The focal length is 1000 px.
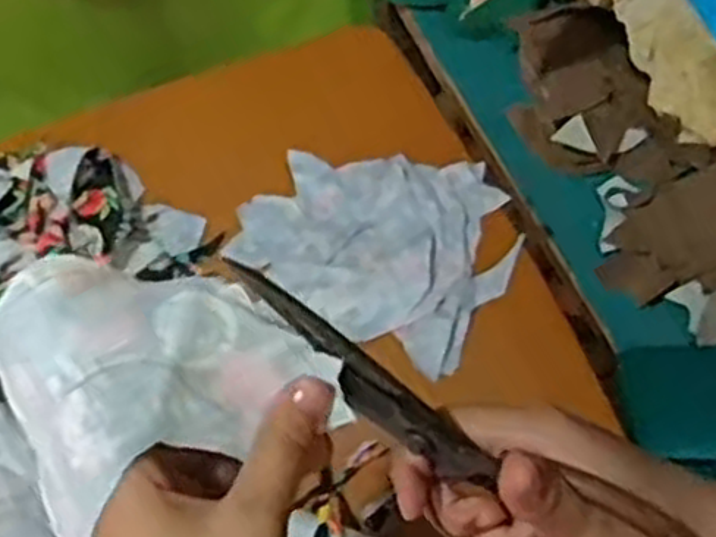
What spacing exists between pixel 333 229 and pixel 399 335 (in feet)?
0.289

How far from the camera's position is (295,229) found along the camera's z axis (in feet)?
2.201

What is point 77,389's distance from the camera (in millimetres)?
308

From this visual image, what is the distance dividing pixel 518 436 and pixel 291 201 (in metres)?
0.356

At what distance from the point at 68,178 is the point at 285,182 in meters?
0.143

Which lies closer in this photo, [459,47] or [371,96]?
[371,96]

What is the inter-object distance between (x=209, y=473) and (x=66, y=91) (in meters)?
0.824

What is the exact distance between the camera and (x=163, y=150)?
28.21 inches

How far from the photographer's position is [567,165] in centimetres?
78.5

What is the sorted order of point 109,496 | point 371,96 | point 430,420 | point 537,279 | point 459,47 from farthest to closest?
point 459,47, point 371,96, point 537,279, point 430,420, point 109,496

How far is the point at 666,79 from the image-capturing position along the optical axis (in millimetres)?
529

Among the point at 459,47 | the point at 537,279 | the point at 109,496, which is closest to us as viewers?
the point at 109,496

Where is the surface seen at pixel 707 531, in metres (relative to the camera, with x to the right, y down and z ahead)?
(0.122, 0.091, 0.337)

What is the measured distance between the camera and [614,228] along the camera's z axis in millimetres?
763

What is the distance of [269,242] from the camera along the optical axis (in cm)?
66.6

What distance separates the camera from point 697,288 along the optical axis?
740mm

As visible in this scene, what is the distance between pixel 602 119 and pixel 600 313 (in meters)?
0.157

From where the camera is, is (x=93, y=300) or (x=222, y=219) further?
(x=222, y=219)

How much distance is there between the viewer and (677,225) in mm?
760

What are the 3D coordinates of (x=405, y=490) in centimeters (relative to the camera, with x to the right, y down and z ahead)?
(1.8, 8.1, 36.4)

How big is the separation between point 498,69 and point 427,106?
0.433ft

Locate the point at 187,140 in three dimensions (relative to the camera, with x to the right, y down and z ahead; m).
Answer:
(-0.120, -0.092, 0.721)

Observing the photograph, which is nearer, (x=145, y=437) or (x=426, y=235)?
(x=145, y=437)
